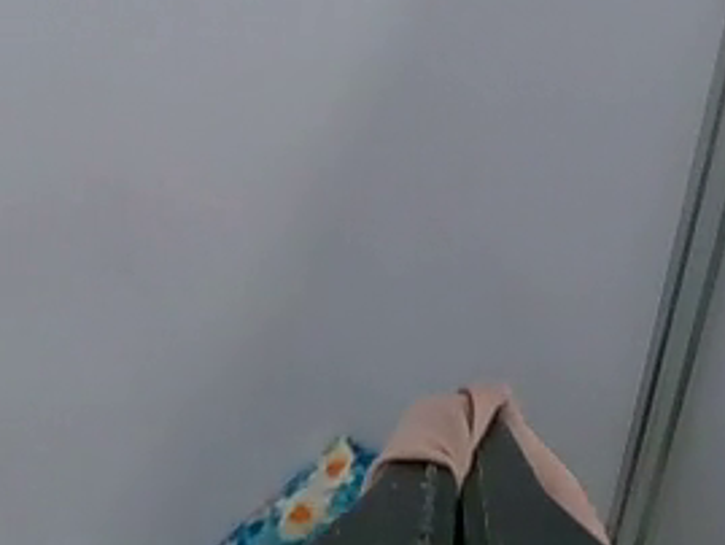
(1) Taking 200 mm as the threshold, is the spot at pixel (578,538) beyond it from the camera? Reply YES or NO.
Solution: NO
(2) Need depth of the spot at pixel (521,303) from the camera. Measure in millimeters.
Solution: 678 mm
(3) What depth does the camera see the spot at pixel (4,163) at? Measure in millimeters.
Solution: 519 mm
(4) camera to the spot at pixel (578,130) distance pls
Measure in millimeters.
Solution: 614 mm
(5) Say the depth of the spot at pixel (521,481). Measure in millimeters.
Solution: 108 mm
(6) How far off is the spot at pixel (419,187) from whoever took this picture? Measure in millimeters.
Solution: 602 mm
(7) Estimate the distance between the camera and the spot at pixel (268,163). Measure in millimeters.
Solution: 563 mm
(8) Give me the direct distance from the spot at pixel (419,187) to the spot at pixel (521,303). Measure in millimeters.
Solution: 124 mm
